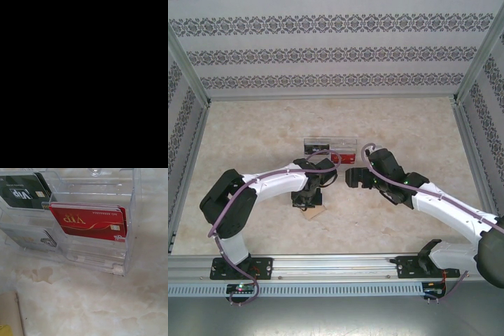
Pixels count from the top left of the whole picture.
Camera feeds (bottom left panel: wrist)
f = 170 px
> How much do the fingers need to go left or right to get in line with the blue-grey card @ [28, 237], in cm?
Left: 9.6 centimetres
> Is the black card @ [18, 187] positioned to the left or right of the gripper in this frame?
Left
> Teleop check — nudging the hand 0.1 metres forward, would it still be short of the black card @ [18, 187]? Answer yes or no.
Yes
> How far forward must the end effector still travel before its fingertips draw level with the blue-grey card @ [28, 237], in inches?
6.8 inches
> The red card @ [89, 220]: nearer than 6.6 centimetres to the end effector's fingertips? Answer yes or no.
No
